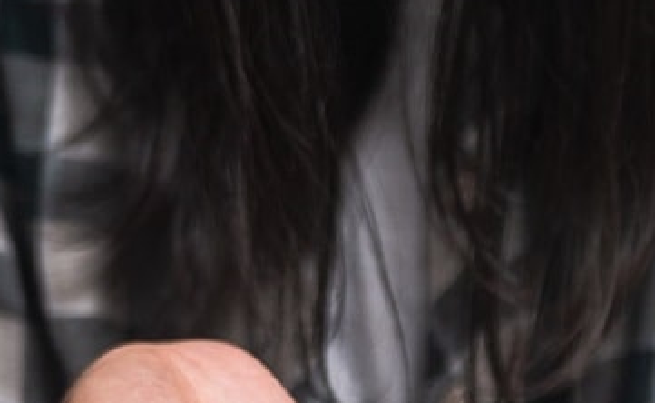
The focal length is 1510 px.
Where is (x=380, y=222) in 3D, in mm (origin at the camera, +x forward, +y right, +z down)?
(779, 27, 11)

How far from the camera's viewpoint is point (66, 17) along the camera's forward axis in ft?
2.60

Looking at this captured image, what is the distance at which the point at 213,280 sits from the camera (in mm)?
742

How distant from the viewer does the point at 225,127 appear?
71 cm

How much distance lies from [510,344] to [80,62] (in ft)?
0.87

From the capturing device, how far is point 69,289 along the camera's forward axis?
2.55ft

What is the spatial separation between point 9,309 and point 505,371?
0.26m

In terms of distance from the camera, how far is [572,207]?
73 centimetres

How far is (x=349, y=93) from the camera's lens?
755mm

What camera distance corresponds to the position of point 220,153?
72 cm

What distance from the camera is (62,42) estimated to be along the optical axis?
31.2 inches

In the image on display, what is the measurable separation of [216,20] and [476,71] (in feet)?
0.40

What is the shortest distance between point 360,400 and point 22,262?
196 mm

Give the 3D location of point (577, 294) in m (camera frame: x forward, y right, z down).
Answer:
(0.71, 0.12, 0.04)

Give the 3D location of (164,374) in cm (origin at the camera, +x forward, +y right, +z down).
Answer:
(57, -6, 7)

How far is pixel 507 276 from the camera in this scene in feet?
2.41

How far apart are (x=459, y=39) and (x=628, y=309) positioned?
0.18m

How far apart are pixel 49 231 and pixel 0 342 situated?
2.6 inches
